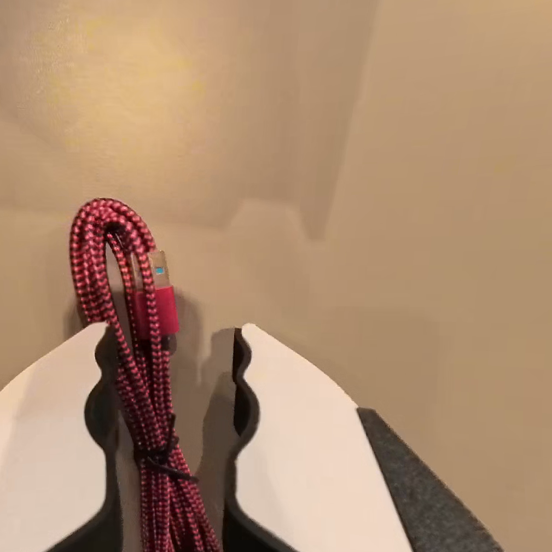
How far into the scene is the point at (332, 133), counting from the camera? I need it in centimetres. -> It's about 16.8 centimetres away.
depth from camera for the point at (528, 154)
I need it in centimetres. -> The depth is 19.2 centimetres.
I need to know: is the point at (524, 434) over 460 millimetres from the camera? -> No.
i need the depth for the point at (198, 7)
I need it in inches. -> Close to 5.9 inches.
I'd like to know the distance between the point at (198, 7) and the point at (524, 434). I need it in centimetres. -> Looks like 21.1 centimetres.
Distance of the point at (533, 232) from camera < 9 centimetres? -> No.
